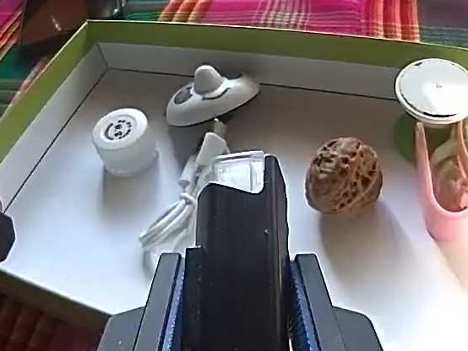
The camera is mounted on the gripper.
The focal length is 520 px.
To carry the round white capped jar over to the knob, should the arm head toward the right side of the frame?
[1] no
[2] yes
2
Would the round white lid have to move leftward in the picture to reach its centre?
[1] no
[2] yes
2
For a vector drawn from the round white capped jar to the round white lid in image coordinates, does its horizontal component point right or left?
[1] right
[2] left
1
